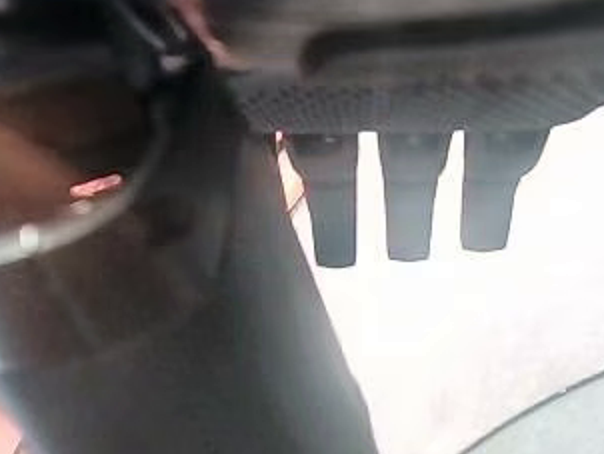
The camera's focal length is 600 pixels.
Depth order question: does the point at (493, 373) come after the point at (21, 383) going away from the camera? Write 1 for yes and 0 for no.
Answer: 1
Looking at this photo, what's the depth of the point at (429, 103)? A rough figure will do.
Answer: 3 inches
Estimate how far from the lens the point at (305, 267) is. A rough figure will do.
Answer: 3 inches
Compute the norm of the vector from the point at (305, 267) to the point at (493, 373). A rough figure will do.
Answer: 37 inches
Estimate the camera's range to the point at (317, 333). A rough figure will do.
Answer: 3 inches
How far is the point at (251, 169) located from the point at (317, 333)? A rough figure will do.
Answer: 1 inch
